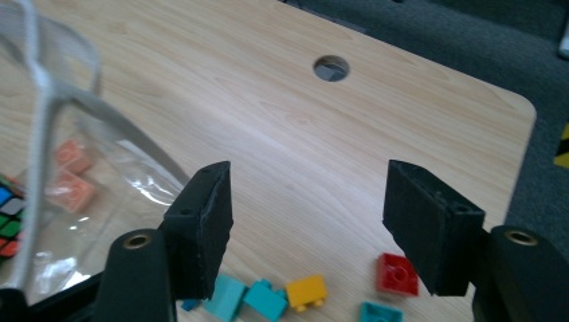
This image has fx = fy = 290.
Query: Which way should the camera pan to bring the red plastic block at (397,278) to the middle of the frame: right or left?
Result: right
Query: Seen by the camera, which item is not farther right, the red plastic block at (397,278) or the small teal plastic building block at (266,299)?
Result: the small teal plastic building block
